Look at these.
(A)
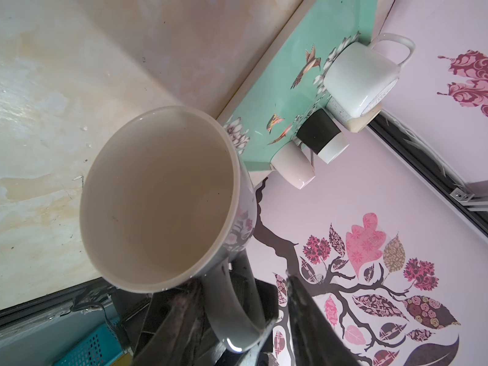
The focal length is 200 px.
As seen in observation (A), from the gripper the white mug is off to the right.
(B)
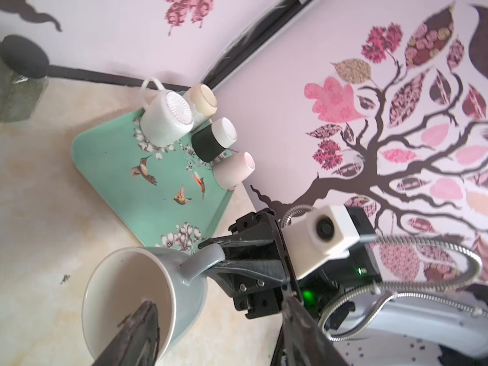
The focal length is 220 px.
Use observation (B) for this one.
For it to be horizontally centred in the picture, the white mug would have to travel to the right.
